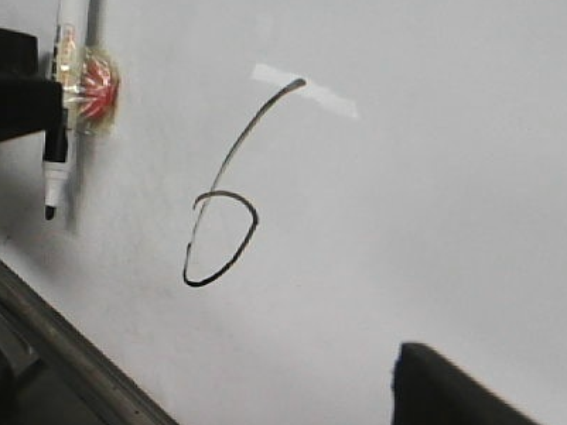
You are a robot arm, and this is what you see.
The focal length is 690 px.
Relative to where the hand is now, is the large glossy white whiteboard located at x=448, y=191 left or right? Right
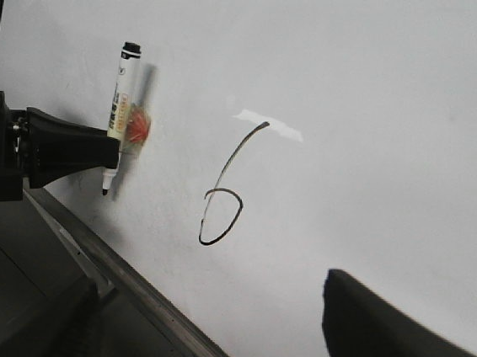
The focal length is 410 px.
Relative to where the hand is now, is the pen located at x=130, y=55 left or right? Left
